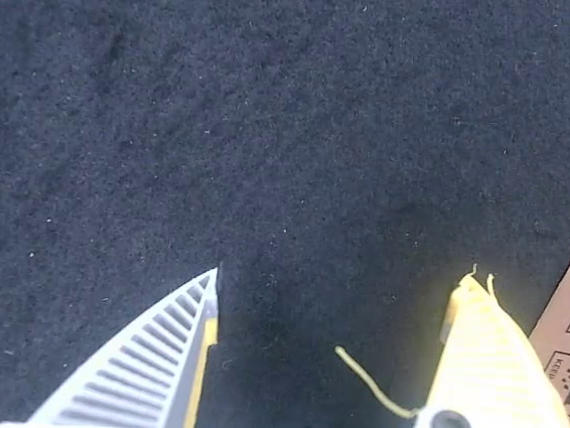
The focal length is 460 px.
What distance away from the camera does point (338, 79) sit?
0.589 feet

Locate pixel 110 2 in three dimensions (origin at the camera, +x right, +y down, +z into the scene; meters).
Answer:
(-0.061, -0.074, 0.160)

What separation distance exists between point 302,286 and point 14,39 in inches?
5.07

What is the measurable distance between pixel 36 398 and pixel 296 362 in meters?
0.08

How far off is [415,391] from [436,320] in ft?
0.09

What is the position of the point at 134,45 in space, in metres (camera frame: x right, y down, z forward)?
(-0.053, -0.059, 0.161)

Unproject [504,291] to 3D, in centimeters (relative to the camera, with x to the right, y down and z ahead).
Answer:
(8.8, 3.1, 18.7)

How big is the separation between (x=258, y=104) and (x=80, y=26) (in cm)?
6.6

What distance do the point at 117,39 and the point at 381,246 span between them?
0.12 m

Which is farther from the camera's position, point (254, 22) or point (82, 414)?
point (254, 22)

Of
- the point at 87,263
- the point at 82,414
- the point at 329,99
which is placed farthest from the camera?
the point at 329,99

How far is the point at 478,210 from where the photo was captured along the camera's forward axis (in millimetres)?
189

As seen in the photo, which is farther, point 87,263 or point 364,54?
point 364,54

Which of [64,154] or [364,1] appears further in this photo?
[364,1]

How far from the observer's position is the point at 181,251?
157 mm

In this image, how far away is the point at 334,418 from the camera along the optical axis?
0.537 feet

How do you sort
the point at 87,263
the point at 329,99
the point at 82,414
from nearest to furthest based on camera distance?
the point at 82,414
the point at 87,263
the point at 329,99

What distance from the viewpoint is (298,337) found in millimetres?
164

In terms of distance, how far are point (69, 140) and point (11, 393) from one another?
3.22 inches

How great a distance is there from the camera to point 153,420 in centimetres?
7.6

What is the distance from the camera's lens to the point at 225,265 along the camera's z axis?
6.30 inches

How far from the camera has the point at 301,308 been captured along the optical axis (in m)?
0.17

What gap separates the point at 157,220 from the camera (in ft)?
0.51
